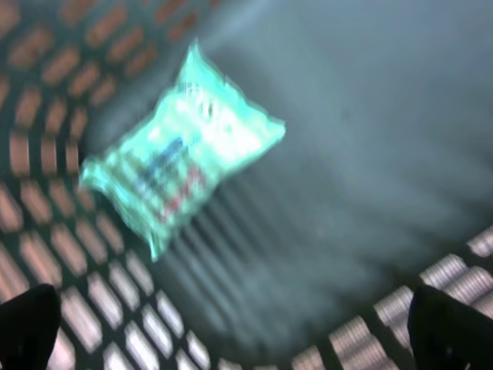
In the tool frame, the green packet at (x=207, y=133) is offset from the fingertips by 1 centimetre to the left, 1 centimetre up and 15 centimetres forward.
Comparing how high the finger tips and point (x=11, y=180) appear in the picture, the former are lower.
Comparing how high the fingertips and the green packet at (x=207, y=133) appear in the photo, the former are lower.
